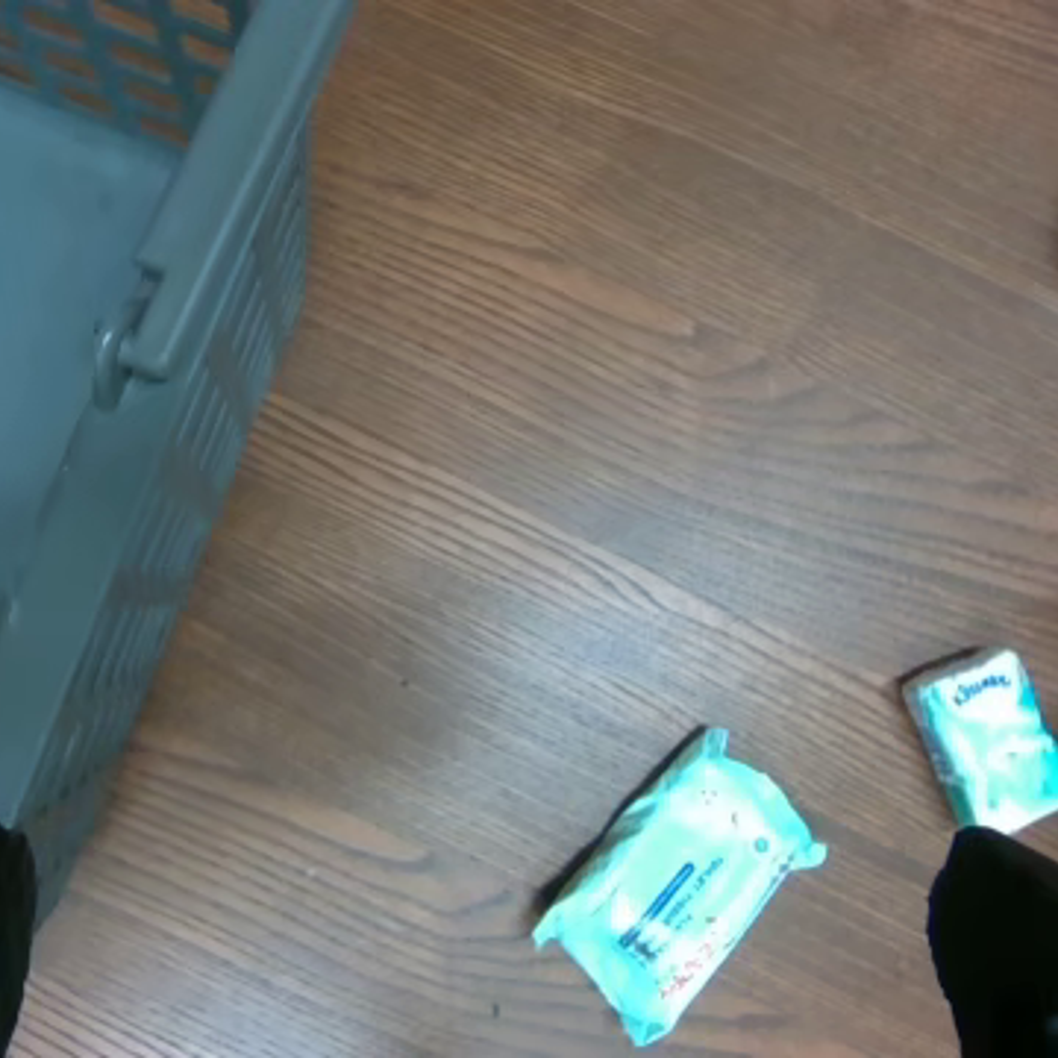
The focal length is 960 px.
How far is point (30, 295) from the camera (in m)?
0.44
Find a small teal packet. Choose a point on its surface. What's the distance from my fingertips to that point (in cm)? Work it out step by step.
Where the fingertips would meet: at (465, 870), depth ≈ 9.5 cm
Small teal packet: at (656, 909), depth ≈ 41.8 cm
Forward = object depth − fingertip depth = 41.8 − 9.5 = 32.3 cm
Right of the fingertips ≈ 8.1 cm
Down from the fingertips ≈ 13.2 cm
Straight-line distance = √(forward² + right² + down²) = √(32.3² + 8.1² + 13.2²) = 35.8 cm
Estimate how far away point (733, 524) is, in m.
0.46
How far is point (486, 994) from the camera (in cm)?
43.3
